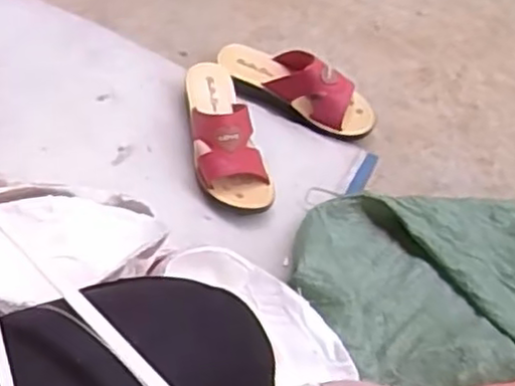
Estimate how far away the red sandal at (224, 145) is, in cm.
88.2
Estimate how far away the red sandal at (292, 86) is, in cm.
94.4
